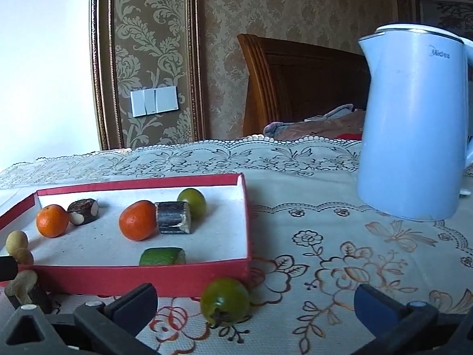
<question>If you ran a tape measure from the lens to each object, which of the small green fruit at (223, 301) or the pale blue kettle at (421, 126) would give the smaller reading?
(1) the pale blue kettle (2) the small green fruit</question>
<answer>(2)</answer>
<question>Would a sticker reading 'bigger of the pair' be misplaced if it went on the pale blue kettle at (421, 126) rather than the small green fruit at (223, 301)?
(1) yes (2) no</question>
<answer>(2)</answer>
<question>Which vertical edge of the frame is not the closest one to the pale blue kettle at (421, 126), left or right?
(1) left (2) right</question>
<answer>(1)</answer>
<question>Sorting objects by depth in ascending order, with depth measured from the camera, which comes last, the small green fruit at (223, 301) or the pale blue kettle at (421, 126)?
(1) the small green fruit (2) the pale blue kettle</question>
<answer>(2)</answer>
<question>With y pointing up, when moving the mouse from the small green fruit at (223, 301) to the pale blue kettle at (421, 126), is the vertical offset negative or positive?
(1) positive (2) negative</question>
<answer>(1)</answer>
<question>Reading this photo left to right like a line of text, which comes first, the pale blue kettle at (421, 126) or the small green fruit at (223, 301)?
(1) the pale blue kettle (2) the small green fruit</question>
<answer>(2)</answer>
